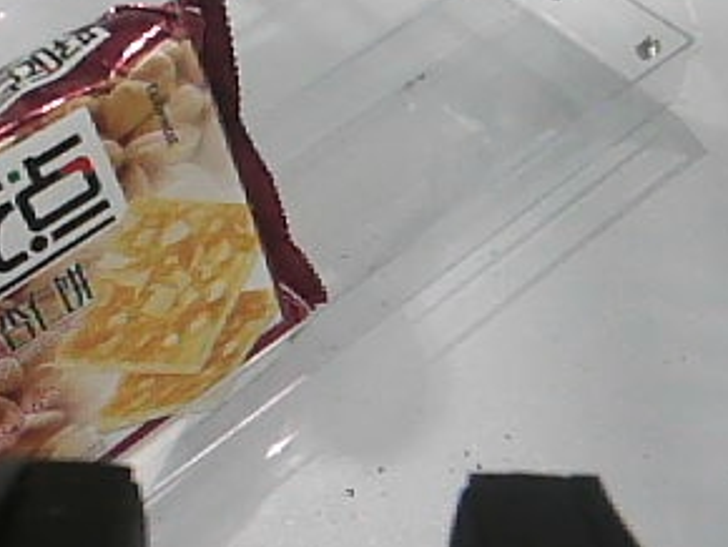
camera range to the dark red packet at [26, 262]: 31.0 centimetres
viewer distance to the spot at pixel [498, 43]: 49.6 centimetres
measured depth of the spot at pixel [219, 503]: 37.7 centimetres
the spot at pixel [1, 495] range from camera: 10.8 centimetres
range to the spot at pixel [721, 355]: 41.0 centimetres
